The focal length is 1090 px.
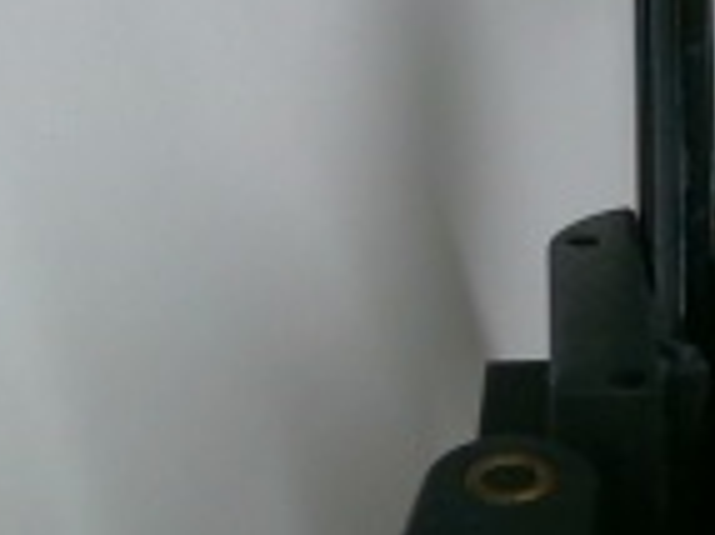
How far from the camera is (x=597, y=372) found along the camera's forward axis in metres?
0.08

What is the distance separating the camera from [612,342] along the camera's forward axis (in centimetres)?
8.4

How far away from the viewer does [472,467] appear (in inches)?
2.92

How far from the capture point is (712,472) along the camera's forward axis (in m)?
0.09
